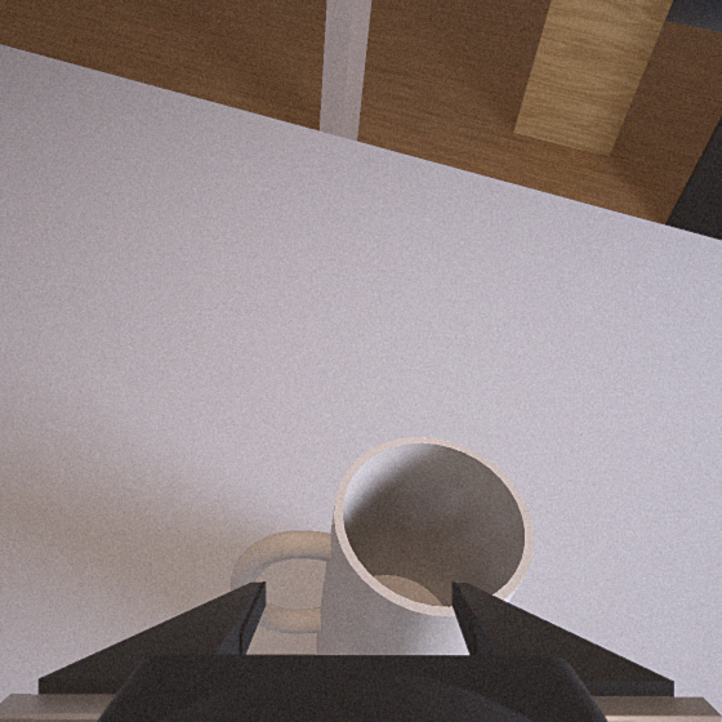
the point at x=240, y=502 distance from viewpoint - 0.332 m
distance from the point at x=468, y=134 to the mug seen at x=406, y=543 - 2.167 m
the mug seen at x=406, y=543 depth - 0.284 m
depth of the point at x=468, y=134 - 2.214 m
